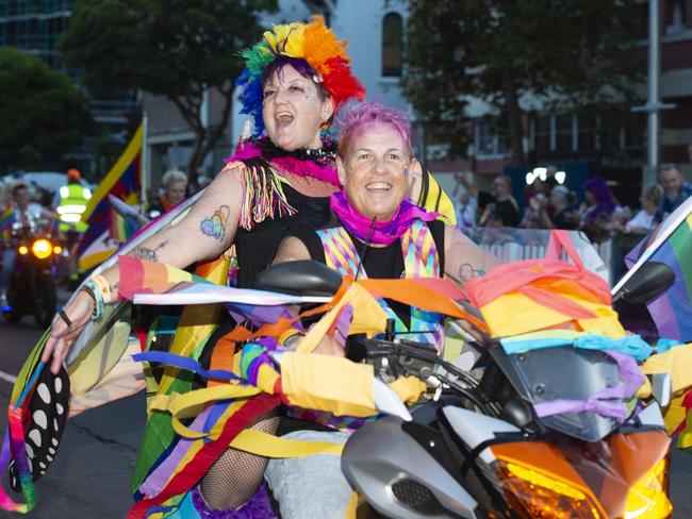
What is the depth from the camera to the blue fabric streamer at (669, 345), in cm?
322.3
